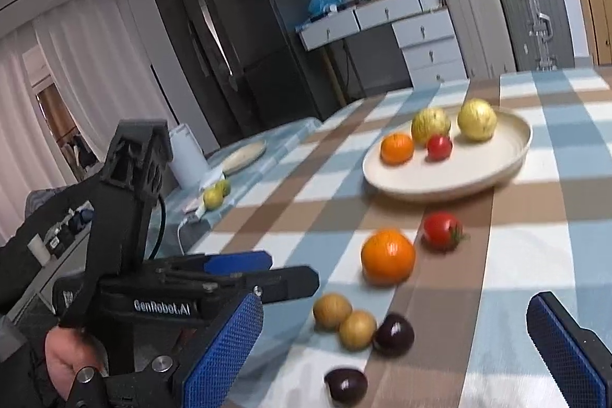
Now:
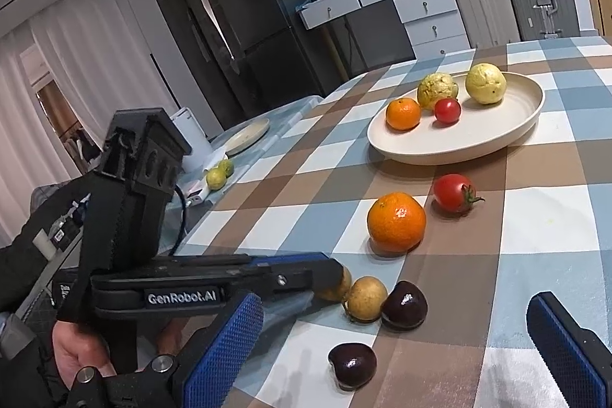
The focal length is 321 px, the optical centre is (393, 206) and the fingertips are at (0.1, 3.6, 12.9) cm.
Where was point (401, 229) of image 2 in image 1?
[392, 263]
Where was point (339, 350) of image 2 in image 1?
[333, 374]
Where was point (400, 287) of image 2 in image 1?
[390, 318]
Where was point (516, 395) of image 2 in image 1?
out of view
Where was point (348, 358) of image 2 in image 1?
[341, 380]
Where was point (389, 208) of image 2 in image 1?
[381, 243]
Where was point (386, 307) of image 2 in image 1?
[377, 336]
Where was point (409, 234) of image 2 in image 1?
[399, 267]
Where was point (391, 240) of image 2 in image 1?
[382, 273]
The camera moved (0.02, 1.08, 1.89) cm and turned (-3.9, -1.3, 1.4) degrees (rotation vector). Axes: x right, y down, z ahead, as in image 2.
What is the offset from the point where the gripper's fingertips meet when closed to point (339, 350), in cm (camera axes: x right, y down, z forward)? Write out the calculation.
Match in image 1: (333, 374)
Lens distortion: too large to triangulate
Depth by eye ≈ 15.8 cm
Right of the camera ≈ -2.9 cm
Down from the camera ≈ 7.8 cm
From the fingertips = (right, down, depth) - fingertips = (-2.9, 7.8, 15.8) - (0.1, 3.6, 12.9) = (-3.0, 4.2, 2.9) cm
Would the fingertips close on that exact spot? no
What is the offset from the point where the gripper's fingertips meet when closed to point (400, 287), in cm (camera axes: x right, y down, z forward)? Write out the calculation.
Match in image 1: (390, 318)
Lens distortion: small
Without the rotation = (390, 318) rotated by (3.9, 1.3, -1.4) degrees = (400, 294)
Parallax in y = 294 - 287 = 7 px, too small to triangulate
Depth by eye ≈ 18.1 cm
Right of the camera = (x - centre x) · depth / focal length = (400 - 393) · 18.1 / 321 = 0.4 cm
Down from the camera = (y - centre y) · depth / focal length = (287 - 206) · 18.1 / 321 = 4.6 cm
From the fingertips = (right, down, depth) - fingertips = (0.4, 4.6, 18.1) - (0.1, 3.6, 12.9) = (0.3, 1.0, 5.2) cm
Would the fingertips close on that exact spot? no
